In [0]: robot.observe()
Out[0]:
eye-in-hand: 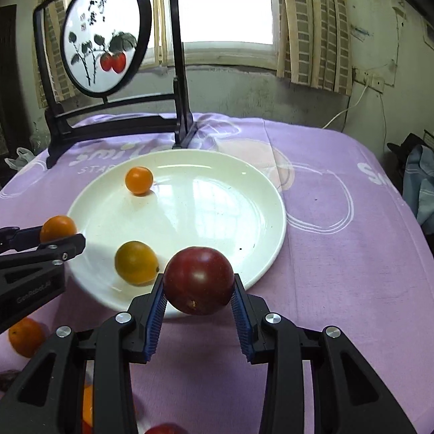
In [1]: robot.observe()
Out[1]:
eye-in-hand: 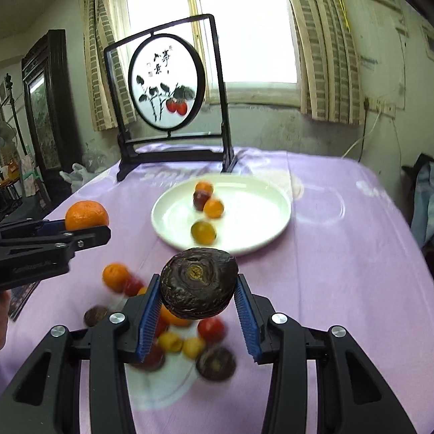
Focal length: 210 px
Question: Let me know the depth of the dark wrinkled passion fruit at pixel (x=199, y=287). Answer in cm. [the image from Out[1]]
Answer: 10.7 cm

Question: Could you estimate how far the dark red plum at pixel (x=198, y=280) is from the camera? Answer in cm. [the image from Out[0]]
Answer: 9.7 cm

